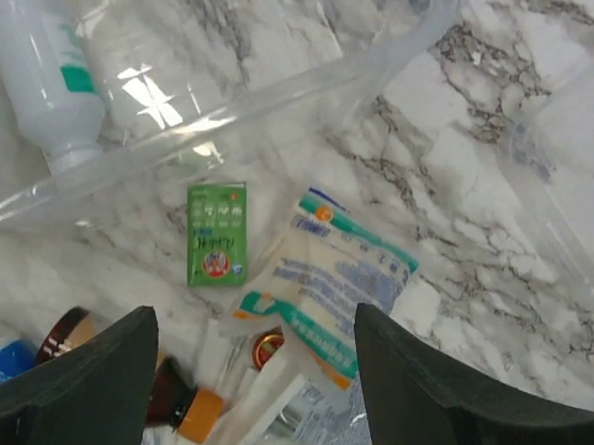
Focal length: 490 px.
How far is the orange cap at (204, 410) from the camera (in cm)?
25.0
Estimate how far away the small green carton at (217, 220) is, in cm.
27.7
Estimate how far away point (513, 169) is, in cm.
30.5
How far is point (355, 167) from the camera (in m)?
0.300
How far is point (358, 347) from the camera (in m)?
0.142
